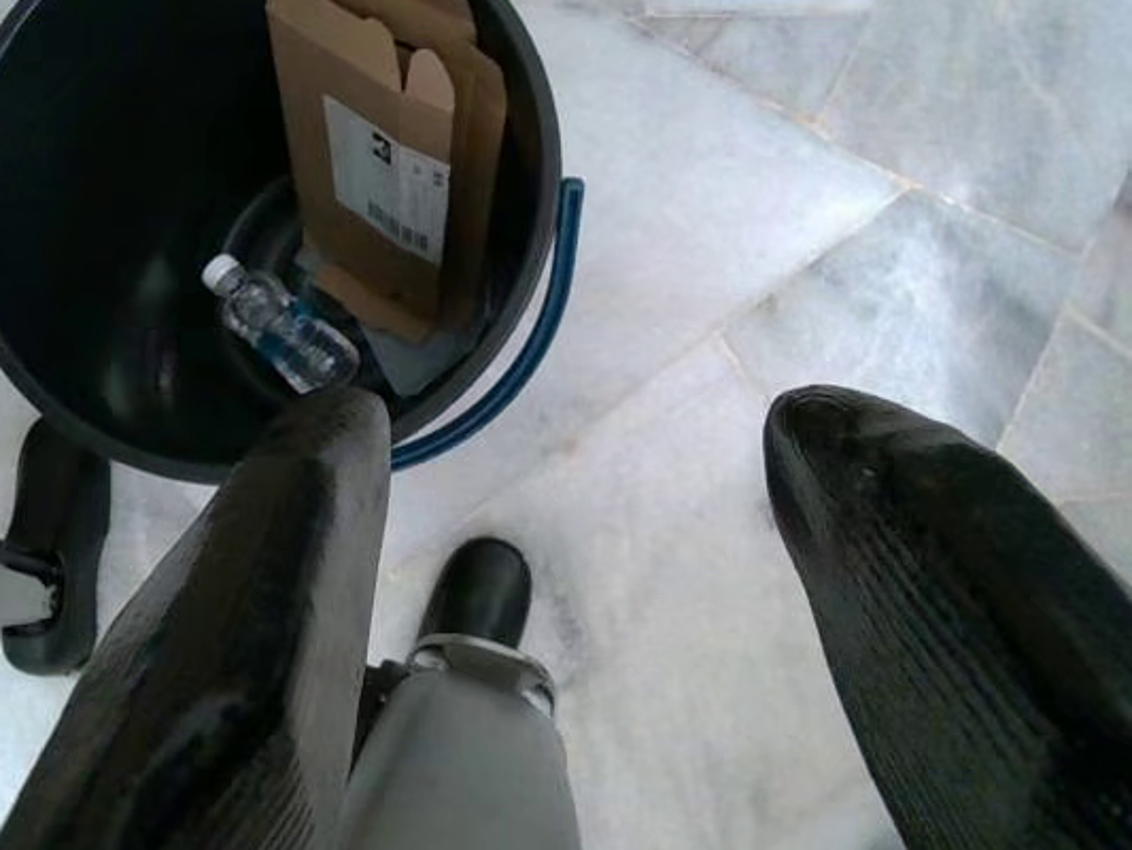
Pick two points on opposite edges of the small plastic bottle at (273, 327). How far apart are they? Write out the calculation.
Real size ≈ 4.8 cm
Edges: (255, 347), (298, 300)
Size in the image = √((298 − 255)² + (347 − 300)²) = 64 px
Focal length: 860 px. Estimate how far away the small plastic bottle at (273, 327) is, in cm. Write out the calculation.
Depth = focal length × real size / size in the image = 860 × 4.8 / 64 = 64.5 cm
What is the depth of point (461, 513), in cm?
65.9
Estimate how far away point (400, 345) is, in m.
0.659
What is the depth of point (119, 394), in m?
0.509
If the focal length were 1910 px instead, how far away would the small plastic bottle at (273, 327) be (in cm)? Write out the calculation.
Depth = focal length × real size / size in the image = 1910 × 4.8 / 64 = 143.2 cm
